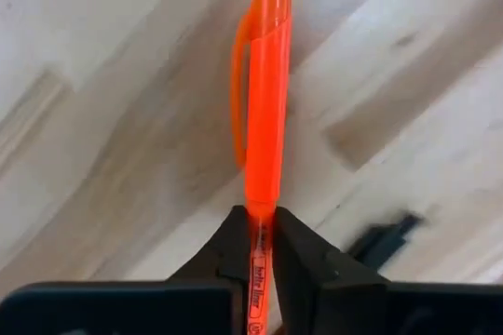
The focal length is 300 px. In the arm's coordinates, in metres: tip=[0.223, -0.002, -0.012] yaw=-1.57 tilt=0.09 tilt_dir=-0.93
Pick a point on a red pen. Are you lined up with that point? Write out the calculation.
Red pen: at (264, 112)
Going straight down, the gripper lands at: (265, 222)
Gap right in the image ≈ -0.003 m
Gap up in the image ≈ 0.040 m
Image right, in the arm's axes = (cos(yaw), sin(yaw)) = (cos(-1.57), sin(-1.57)) = (0.001, -1.000)
Image up, in the arm's axes = (-sin(yaw), cos(yaw)) = (1.000, 0.001)
Move = gap right * image right + gap up * image up = -0.003 * (0.001, -1.000) + 0.040 * (1.000, 0.001) = (0.040, 0.003) m
Target = tip + move = (0.223, -0.002) + (0.040, 0.003) = (0.263, 0.001) m
Distance to move = sqrt(0.040^2 + 0.003^2) = 0.040 m
Lined up (within 0.02 m)? 0.040 >= 0.02, so no
